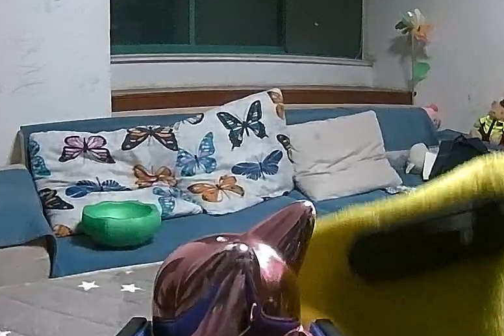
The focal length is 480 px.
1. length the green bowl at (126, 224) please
252 millimetres
